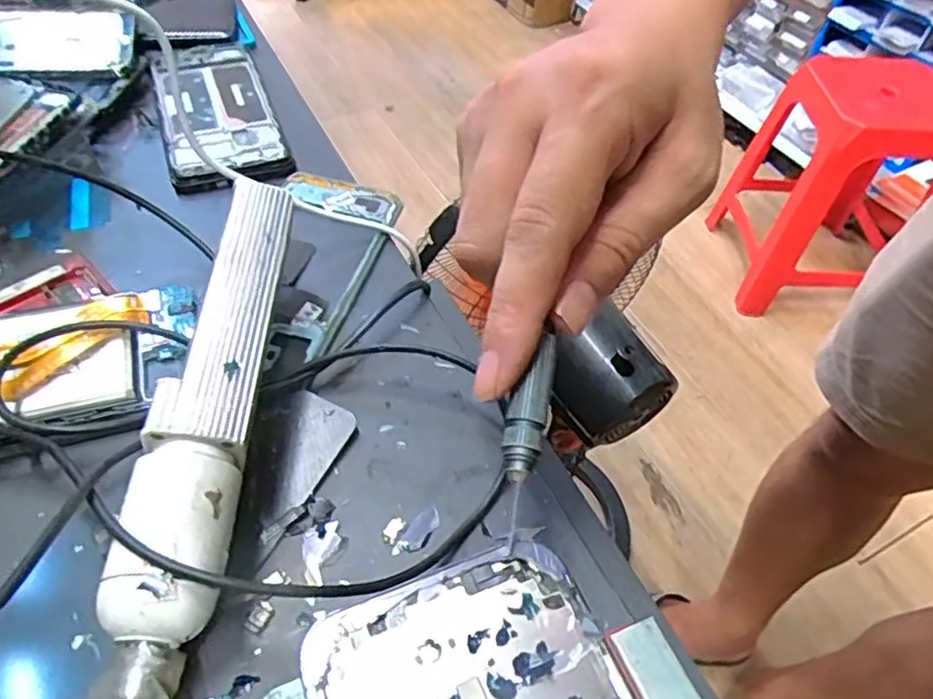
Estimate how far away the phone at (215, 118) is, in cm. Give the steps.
Opposite edges: (195, 47), (220, 187)
True span across the view ~ 9.7 cm
Span in the image = sqrt((220 - 195)**2 + (187 - 47)**2) = 142 px
Focal length ~ 650 px
Depth = focal length * true span / span in the image = 650 * 9.7 / 142 = 44.4 cm
